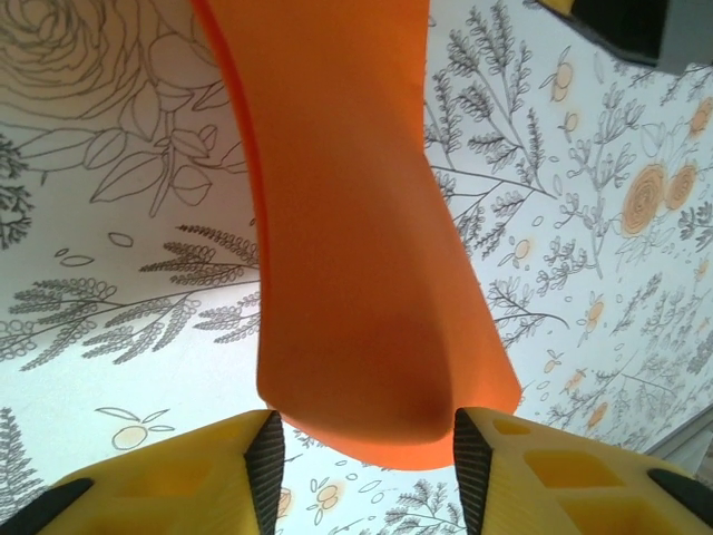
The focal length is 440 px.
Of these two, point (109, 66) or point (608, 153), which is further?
point (608, 153)

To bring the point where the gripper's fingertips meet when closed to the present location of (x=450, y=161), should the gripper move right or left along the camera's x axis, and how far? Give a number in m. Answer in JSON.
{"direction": "right", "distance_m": 0.029}

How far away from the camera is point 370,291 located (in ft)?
0.331

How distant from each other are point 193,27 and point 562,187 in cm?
15.7

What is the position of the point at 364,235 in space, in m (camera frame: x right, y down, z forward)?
(0.001, -0.008, 0.101)

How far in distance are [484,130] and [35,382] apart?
5.94 inches

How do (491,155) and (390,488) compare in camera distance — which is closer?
(491,155)

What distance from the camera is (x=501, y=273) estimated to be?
7.35 inches

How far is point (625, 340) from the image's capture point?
0.287 meters

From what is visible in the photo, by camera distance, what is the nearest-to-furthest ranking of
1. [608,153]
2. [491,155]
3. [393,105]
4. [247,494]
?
[247,494] → [393,105] → [491,155] → [608,153]

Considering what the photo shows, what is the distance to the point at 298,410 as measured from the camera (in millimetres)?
101

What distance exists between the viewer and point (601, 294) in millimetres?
244

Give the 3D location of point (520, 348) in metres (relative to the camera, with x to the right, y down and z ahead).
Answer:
(0.080, 0.040, 0.217)

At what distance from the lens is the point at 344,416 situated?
102mm

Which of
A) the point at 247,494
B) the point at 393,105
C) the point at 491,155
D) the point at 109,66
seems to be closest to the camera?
the point at 247,494

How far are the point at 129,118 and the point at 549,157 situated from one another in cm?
15.2

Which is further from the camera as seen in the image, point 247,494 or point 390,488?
point 390,488

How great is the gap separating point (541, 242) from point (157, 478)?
0.176m

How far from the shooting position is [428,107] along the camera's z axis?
0.135 m

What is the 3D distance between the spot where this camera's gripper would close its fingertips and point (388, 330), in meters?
0.022

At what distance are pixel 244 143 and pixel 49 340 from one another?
0.214ft

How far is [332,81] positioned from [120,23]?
0.045 meters

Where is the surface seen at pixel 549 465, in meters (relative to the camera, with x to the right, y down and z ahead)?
(0.031, 0.032, 0.070)

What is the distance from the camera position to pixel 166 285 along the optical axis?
4.39 inches

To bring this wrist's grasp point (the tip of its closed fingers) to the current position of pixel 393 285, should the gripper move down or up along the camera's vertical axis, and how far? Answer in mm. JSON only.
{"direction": "up", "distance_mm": 30}

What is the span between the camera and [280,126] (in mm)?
98

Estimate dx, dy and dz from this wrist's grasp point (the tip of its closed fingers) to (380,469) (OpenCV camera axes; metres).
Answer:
(0.007, 0.054, 0.096)
